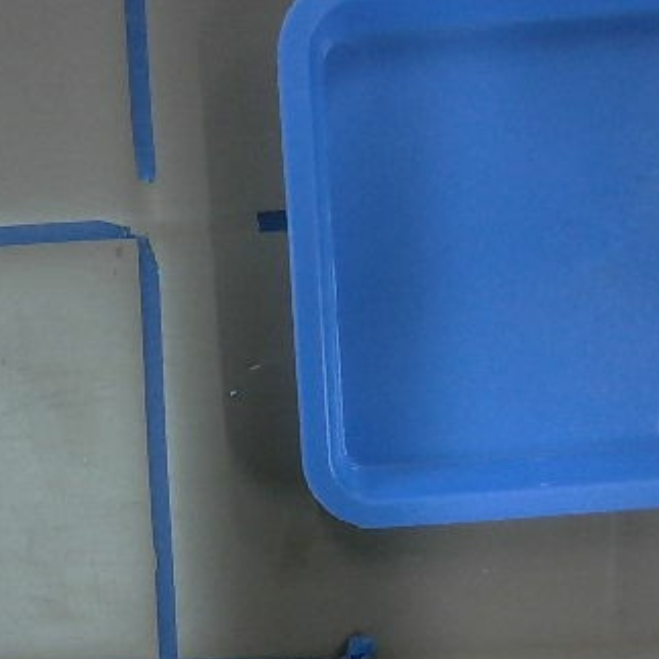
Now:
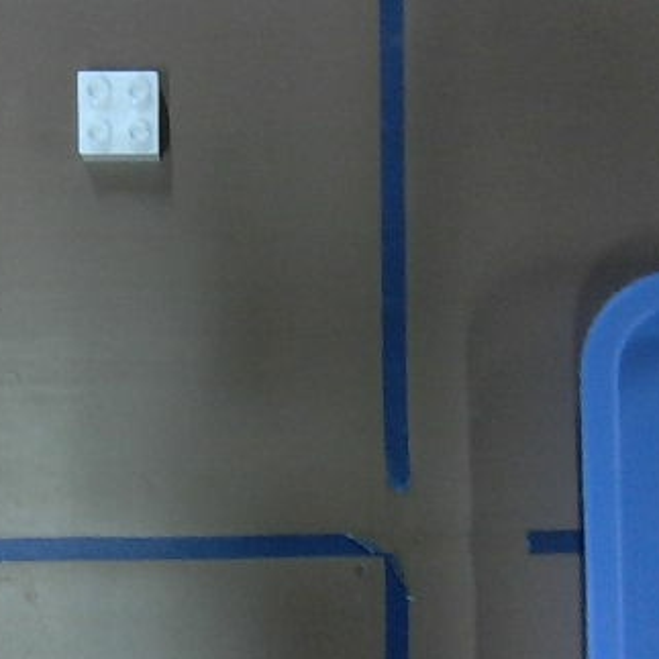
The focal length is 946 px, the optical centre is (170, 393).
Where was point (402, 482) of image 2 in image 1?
[150, 174]
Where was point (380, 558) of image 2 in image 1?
[134, 239]
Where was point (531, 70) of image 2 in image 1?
out of view
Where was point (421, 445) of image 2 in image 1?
[163, 140]
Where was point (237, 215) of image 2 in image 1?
out of view
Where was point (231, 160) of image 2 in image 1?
out of view
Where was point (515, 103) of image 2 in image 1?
out of view
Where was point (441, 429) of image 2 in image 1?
[179, 125]
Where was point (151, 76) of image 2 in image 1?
out of view
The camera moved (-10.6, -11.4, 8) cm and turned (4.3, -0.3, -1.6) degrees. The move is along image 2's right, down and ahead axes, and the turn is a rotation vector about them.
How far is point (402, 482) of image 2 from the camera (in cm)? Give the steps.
In image 1: (150, 174)
Lens distortion: small
With the camera's turn undone = (150, 174) rotated by (-4.3, 0.3, 1.6) degrees = (160, 247)
Disparity in x = 160 - 402 = -242 px
Pixels from centre = 160 - 170 = -10 px
Depth = (focal length × move right - pixels from centre × move ahead) / disparity = (946 × (-10.6) - (-10) × 8) / (-242) = (-10027.6 - (-80)) / (-242) = -9947.6 / (-242) = 41.1 cm
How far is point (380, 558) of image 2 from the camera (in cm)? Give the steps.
In image 1: (134, 239)
Lens distortion: small
With the camera's turn undone = (134, 239) rotated by (-4.3, 0.3, 1.6) degrees = (143, 310)
Disparity in y = 310 - 558 = -248 px
Pixels from centre = 310 - 393 = -83 px
Depth = (focal length × move down - pixels from centre × move ahead) / disparity = (946 × (-11.4) - (-83) × 8) / (-248) = (-10784.4 - (-664)) / (-248) = -10120.4 / (-248) = 40.8 cm
